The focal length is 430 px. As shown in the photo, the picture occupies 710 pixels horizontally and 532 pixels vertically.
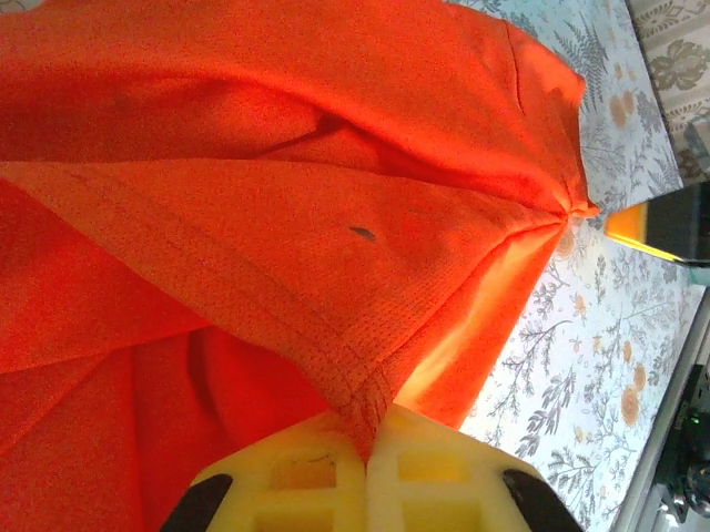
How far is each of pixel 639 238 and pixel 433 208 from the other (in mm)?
228

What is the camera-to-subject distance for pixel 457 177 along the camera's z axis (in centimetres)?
26.2

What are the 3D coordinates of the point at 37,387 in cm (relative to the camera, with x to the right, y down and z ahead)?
(-10.4, 3.9, 13.8)

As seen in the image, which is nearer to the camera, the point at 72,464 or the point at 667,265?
the point at 72,464

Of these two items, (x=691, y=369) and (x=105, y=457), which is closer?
(x=105, y=457)

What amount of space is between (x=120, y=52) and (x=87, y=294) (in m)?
0.085

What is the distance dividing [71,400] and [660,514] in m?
0.574

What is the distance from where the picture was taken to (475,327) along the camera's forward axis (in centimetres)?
28.3

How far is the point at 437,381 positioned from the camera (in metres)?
0.257

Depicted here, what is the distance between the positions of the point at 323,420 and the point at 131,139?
13.2cm

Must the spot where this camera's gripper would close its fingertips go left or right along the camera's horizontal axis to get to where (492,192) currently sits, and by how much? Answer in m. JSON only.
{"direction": "right", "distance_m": 0.086}

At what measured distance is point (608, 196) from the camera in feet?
1.516

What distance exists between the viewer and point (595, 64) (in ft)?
1.560

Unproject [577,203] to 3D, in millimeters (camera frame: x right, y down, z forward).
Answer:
(190, -55, 374)

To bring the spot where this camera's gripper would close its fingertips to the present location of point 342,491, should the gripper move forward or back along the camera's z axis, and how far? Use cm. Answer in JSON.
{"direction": "back", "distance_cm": 3.4}

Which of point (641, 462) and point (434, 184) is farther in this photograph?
point (641, 462)

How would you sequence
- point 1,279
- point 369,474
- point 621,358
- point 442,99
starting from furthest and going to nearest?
point 621,358
point 442,99
point 1,279
point 369,474

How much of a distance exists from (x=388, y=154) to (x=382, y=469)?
186 mm

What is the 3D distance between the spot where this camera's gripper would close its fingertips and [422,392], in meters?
0.163

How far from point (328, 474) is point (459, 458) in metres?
0.022

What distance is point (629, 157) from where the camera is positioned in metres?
0.506

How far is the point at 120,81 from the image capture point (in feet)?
0.508

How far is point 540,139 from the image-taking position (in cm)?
35.4

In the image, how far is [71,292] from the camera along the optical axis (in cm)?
14.3

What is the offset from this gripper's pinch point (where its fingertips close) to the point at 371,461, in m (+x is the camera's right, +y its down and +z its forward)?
(0.000, -0.004, -0.027)

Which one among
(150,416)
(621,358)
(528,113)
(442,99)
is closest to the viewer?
(150,416)

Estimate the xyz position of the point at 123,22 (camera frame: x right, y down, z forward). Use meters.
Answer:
(-0.086, -0.089, 0.156)
